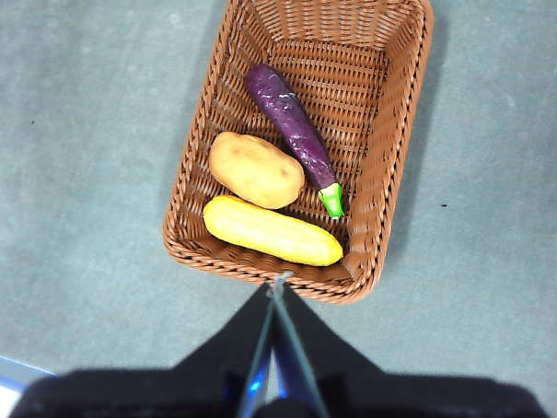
(1) Determine whether the brown potato at pixel column 256, row 170 is positioned at a distance of less than 70cm from the camera. (yes/no)
Solution: yes
(2) Determine whether the yellow corn cob at pixel column 272, row 230 is positioned at a distance of less than 30cm from the camera. (yes/no)
Solution: no
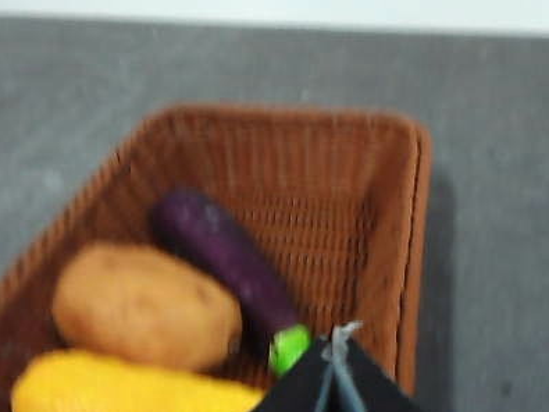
(3) Determine whether the point at column 209, row 91 is positioned at a distance of less than 82cm from the camera. (yes/no)
Solution: yes
(4) Determine whether the corn cob at pixel column 121, row 405 is positioned at a distance of less than 20cm from the camera. (yes/no)
Solution: no
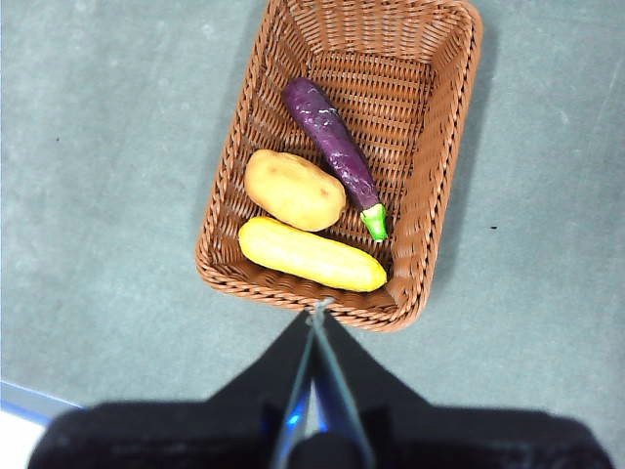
(5) Determine whether the point at column 104, row 326 is positioned at a distance of less than 20cm from the camera. (yes/no)
Solution: no
(6) Determine whether the basket at pixel column 435, row 185 is positioned at a distance of less than 70cm from the camera. (yes/no)
Solution: yes
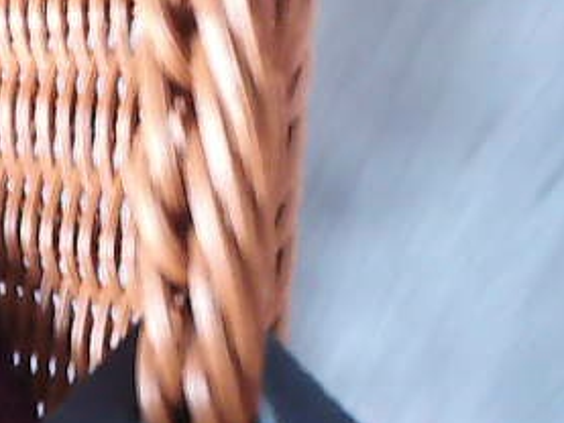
(7) Determine whether the point at column 102, row 214 is positioned at a distance of less than 10cm from the camera. (yes/no)
Solution: no
(8) Determine whether the point at column 227, row 320 is positioned at a distance of less than 5cm from the camera. (yes/no)
Solution: no
